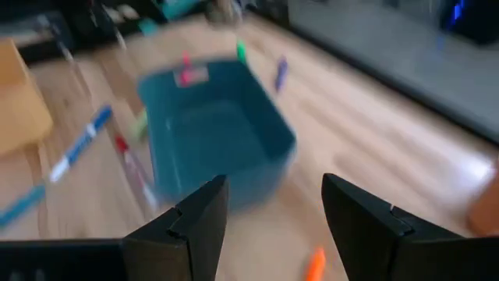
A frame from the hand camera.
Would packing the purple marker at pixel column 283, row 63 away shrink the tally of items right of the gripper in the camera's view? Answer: Yes.
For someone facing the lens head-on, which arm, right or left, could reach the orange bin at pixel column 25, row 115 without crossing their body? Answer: Right.
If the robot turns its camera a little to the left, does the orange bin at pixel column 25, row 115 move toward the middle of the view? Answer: Yes.
